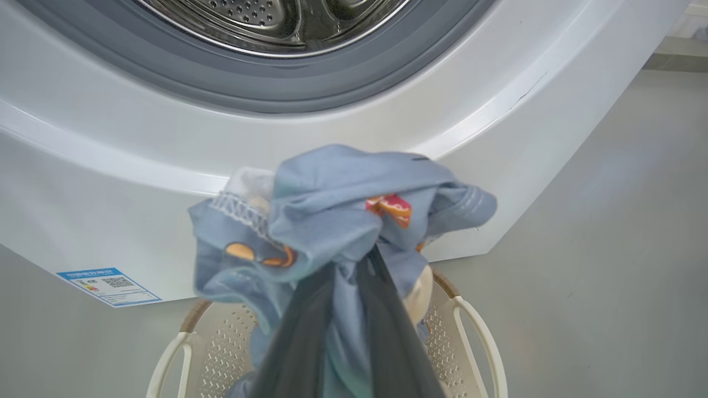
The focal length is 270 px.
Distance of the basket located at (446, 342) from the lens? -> around 290 millimeters
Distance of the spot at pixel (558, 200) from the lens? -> around 571 millimeters
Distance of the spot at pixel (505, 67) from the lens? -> around 211 millimeters
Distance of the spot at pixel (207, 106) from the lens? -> around 192 millimeters
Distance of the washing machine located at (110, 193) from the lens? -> around 208 millimeters
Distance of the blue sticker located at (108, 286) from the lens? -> around 310 millimeters
